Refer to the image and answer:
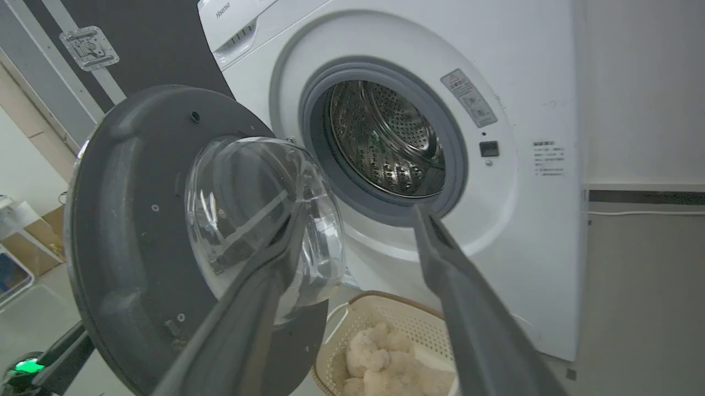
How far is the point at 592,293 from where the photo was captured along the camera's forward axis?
1.967 ft

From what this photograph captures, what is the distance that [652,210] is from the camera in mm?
694

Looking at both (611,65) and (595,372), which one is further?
(611,65)

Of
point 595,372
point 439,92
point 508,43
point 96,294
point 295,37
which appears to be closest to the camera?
point 96,294

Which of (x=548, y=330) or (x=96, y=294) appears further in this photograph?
(x=548, y=330)

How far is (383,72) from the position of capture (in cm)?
37.9

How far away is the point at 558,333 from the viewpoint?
46.0 cm

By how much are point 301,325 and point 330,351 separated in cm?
25.5

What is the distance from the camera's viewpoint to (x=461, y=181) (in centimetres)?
41.1

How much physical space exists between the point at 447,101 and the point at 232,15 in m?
0.411

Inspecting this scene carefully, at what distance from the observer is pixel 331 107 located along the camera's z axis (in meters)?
0.572

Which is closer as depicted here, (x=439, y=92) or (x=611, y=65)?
(x=439, y=92)

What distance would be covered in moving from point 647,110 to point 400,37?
70.4 centimetres

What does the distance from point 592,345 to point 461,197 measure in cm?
44.2

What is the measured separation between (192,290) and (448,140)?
0.360 meters

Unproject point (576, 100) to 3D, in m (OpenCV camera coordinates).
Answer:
(0.223, -0.092, 0.258)

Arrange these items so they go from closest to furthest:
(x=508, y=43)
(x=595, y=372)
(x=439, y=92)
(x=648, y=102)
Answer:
(x=508, y=43)
(x=439, y=92)
(x=595, y=372)
(x=648, y=102)

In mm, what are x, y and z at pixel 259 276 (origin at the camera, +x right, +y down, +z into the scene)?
(-26, 24, 79)

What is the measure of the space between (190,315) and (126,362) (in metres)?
0.056

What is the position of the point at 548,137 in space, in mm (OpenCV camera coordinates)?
(217, -62, 291)

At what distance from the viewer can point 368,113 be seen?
0.692 metres

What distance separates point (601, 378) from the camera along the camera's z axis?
0.472 metres

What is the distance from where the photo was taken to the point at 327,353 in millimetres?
605
